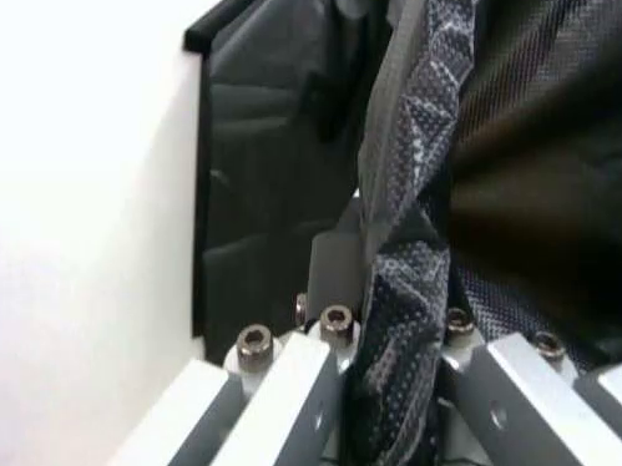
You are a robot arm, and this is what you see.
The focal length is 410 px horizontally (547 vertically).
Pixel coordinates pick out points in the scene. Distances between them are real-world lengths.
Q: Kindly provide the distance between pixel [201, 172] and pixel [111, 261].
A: About 0.119 m
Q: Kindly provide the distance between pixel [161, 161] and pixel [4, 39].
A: About 0.141 m
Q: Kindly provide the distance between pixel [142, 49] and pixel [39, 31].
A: About 0.079 m
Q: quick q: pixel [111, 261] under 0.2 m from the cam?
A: No
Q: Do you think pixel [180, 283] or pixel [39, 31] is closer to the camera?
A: Pixel [39, 31]
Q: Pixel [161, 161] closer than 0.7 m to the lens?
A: Yes
